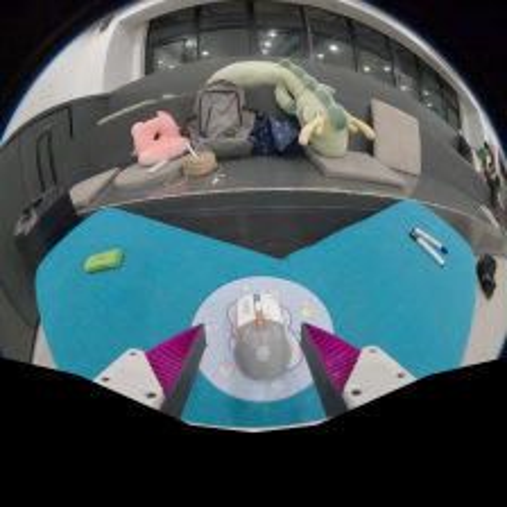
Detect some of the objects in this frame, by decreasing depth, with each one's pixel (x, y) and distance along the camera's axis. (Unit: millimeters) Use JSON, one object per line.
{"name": "pink neck pillow", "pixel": [159, 139], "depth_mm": 890}
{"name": "dark blue bag", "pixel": [268, 134], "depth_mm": 874}
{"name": "gray cushion", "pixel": [397, 132], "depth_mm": 846}
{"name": "gray backpack", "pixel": [220, 123], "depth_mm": 804}
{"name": "gray cushion", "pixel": [354, 166], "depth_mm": 777}
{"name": "gray cushion", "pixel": [134, 177], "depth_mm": 736}
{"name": "green eraser", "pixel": [102, 261], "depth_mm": 343}
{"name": "gray computer mouse", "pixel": [263, 351], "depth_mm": 203}

